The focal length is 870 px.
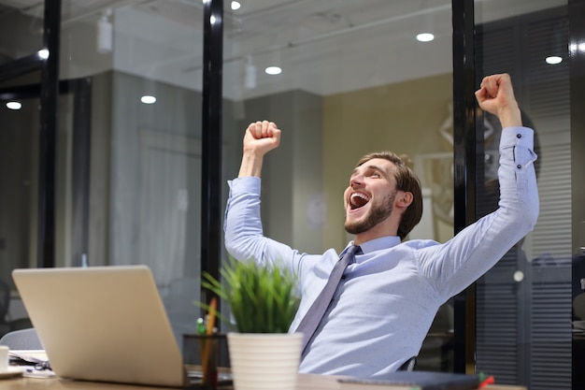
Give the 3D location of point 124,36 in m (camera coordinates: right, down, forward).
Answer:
(-0.88, -0.83, 4.57)

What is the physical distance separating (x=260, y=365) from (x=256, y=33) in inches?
106

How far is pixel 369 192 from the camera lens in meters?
2.95

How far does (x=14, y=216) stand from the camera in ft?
16.8

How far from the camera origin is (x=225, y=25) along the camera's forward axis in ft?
13.1

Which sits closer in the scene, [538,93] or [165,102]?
[538,93]

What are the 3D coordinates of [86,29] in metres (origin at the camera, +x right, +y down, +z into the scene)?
(-1.13, -0.91, 4.80)

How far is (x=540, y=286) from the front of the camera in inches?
116

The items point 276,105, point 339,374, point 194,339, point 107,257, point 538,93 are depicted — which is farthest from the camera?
point 107,257

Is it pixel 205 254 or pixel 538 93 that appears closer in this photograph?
pixel 538 93

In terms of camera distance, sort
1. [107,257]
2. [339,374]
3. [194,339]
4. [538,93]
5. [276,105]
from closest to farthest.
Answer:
[194,339], [339,374], [538,93], [276,105], [107,257]

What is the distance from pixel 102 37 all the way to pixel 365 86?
1.85m

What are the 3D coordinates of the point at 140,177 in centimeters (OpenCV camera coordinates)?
(-76, -9, 439)

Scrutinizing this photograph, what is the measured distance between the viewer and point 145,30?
4477mm

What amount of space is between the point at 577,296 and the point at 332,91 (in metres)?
1.28

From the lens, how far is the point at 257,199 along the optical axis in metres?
3.14

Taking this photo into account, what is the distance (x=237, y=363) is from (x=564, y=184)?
1840 mm

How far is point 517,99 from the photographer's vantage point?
305 centimetres

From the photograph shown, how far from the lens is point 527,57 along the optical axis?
3.06m

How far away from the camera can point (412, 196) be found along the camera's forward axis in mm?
2979

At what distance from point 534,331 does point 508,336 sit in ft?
0.29

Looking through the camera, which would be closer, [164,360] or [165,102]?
[164,360]

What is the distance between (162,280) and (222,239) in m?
0.43
